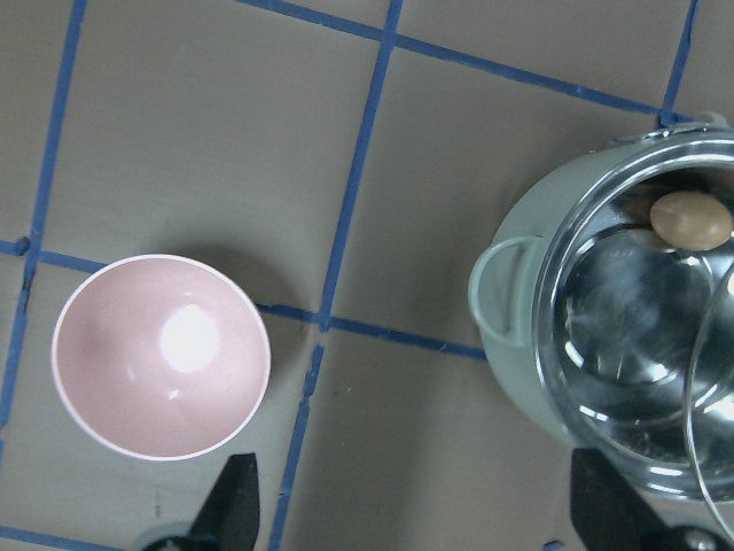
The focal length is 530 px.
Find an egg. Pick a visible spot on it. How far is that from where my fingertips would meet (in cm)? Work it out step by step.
Where the fingertips would meet: pixel (411, 468), depth: about 16.0 cm
Egg: pixel (692, 220), depth: about 39.2 cm
Ahead = object depth - fingertip depth = 39.2 - 16.0 = 23.2 cm
Right of the fingertips: about 22.5 cm
Down from the fingertips: about -9.8 cm
Straight-line distance = sqrt(ahead^2 + right^2 + down^2) = sqrt(23.2^2 + 22.5^2 + (-9.8)^2) = 33.8 cm
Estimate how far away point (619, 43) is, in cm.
45.3
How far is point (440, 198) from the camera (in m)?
0.454
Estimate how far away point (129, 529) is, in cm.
45.7
